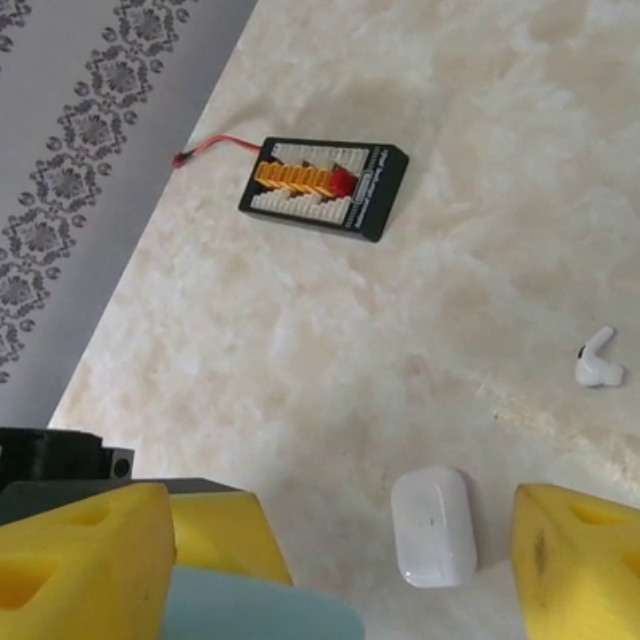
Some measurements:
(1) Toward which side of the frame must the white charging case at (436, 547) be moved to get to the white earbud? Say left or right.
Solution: right
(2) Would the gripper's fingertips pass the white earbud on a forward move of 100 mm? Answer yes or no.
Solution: no
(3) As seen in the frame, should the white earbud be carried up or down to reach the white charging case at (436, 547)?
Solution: down
